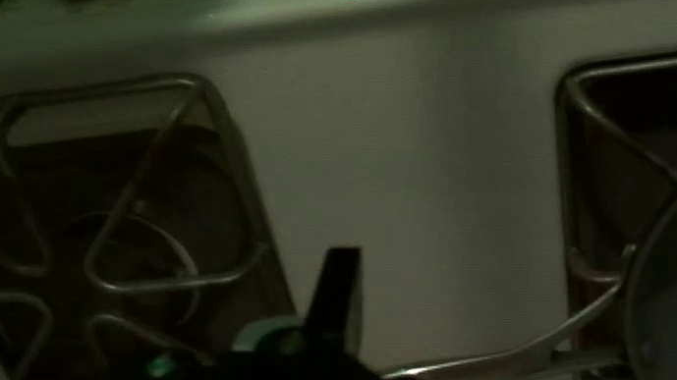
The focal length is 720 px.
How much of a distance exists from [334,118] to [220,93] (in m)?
0.06

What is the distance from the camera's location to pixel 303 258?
438mm

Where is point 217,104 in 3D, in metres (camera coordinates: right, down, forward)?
(-0.063, -0.045, 0.394)

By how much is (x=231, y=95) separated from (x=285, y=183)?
57 mm

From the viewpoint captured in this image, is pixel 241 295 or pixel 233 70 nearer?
pixel 233 70

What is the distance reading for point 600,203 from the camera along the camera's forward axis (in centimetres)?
38.4

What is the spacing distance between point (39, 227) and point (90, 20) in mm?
117

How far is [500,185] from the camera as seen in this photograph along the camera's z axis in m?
0.39

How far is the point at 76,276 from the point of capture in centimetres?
42.8

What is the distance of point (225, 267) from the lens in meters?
0.45

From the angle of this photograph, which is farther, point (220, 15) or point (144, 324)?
point (144, 324)

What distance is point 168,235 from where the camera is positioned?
0.45m

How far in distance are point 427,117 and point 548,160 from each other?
0.227ft

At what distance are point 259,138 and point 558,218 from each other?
0.563ft

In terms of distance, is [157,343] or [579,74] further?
[157,343]

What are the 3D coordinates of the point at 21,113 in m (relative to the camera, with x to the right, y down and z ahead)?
(-0.169, -0.041, 0.414)

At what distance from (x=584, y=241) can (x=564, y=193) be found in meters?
0.03

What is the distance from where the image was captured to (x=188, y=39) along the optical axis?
1.257 ft

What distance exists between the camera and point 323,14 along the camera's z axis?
364 mm

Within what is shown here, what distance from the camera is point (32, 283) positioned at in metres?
0.44

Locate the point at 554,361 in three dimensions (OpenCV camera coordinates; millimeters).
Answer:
(106, 85, 342)
